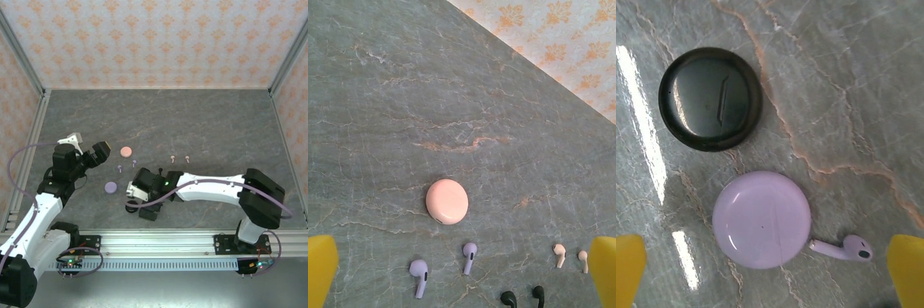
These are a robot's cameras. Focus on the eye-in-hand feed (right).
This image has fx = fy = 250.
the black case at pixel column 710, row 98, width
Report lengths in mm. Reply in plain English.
A gripper closing on the black case at pixel column 710, row 98 needs an opening of about 48 mm.
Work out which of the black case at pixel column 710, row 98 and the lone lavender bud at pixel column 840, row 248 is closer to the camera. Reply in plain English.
From the camera's viewpoint, the closer of the black case at pixel column 710, row 98 and the lone lavender bud at pixel column 840, row 248 is the black case.
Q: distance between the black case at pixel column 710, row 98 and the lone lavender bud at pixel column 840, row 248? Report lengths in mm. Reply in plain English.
Taking depth into account, the black case at pixel column 710, row 98 and the lone lavender bud at pixel column 840, row 248 are 107 mm apart.
